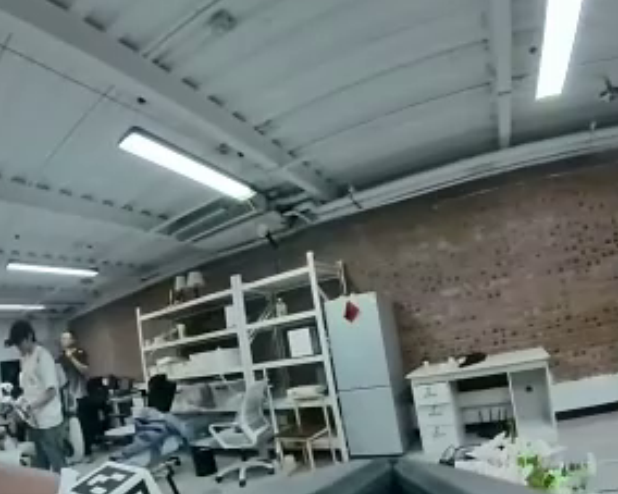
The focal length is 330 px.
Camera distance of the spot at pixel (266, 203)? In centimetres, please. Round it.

Close to 376cm.

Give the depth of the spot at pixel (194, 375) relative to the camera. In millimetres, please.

Its depth is about 3773mm.

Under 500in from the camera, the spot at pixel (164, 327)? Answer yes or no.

Yes

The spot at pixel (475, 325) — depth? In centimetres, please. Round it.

Depth: 285cm.

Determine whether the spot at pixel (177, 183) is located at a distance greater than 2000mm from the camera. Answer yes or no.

Yes

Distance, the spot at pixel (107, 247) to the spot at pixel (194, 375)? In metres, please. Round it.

approx 2.28m

